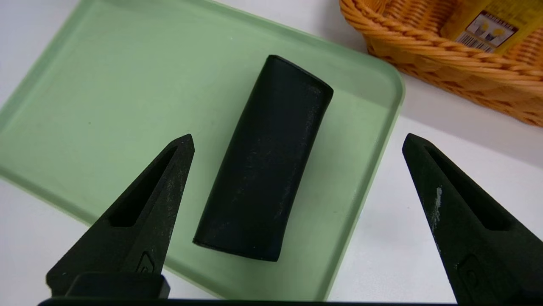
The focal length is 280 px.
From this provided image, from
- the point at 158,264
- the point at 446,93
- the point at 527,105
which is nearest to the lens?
the point at 158,264

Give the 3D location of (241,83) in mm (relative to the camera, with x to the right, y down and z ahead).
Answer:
(-34, -77, 294)

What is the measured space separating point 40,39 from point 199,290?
0.348 metres

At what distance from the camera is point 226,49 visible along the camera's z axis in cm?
30.7

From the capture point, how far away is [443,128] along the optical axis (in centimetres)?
27.0

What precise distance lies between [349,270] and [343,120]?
141 millimetres

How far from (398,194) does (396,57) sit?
130 millimetres

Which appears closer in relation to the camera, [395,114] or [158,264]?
[158,264]

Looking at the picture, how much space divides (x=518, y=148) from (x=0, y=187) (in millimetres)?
518

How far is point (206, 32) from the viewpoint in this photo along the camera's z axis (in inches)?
12.37

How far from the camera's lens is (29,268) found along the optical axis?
0.853ft

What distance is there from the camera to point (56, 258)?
10.29 inches

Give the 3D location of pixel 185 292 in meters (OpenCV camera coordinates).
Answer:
(-0.079, 0.123, 0.246)

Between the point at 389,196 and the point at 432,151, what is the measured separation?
168 mm

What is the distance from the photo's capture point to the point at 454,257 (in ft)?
0.265

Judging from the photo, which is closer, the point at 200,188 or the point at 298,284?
the point at 298,284

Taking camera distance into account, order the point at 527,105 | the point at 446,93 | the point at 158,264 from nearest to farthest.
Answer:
the point at 158,264 → the point at 527,105 → the point at 446,93

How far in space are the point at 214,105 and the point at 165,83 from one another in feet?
0.203

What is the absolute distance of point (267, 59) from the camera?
0.257 m

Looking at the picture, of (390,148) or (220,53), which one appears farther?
(220,53)

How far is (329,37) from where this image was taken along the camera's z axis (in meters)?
0.305

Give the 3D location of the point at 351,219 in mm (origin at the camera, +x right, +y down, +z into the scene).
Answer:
(71, 59, 251)

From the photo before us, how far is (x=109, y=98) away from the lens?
30.0 centimetres
